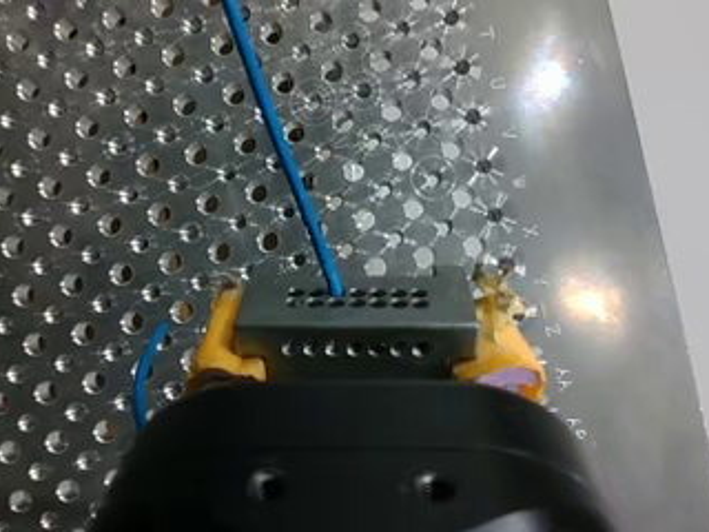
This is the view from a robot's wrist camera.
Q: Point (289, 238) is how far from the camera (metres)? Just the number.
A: 0.27
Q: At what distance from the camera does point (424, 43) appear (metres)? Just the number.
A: 0.27
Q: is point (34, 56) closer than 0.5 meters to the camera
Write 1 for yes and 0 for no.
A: 1
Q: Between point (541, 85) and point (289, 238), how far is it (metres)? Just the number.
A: 0.12
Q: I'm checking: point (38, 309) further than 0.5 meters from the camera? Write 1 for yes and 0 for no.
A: 0
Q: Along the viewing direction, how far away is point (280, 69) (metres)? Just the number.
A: 0.27
